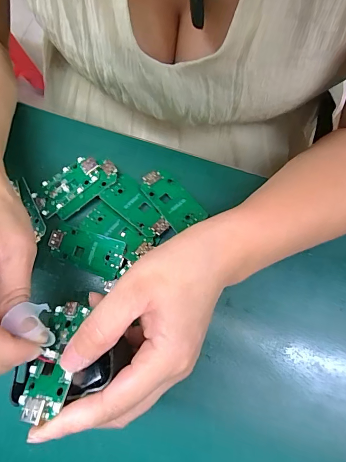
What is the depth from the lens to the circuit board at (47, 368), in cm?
19.2
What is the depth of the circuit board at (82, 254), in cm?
27.8
